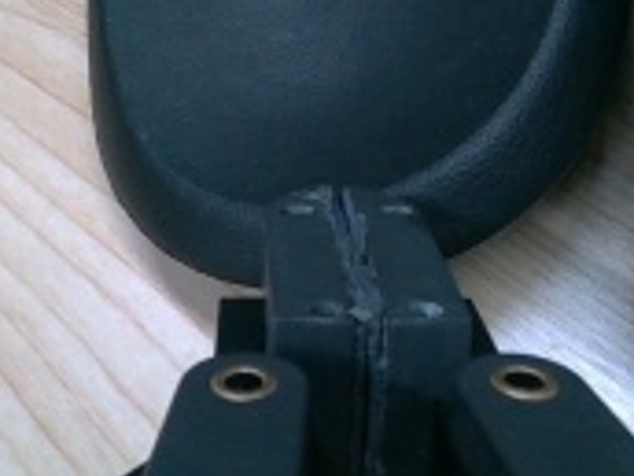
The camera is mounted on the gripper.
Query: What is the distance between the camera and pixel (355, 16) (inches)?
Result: 4.4 inches.
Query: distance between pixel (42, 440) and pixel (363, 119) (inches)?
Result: 2.9 inches.
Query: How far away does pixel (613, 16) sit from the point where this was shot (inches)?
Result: 3.9 inches.
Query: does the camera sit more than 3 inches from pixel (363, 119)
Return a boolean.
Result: True
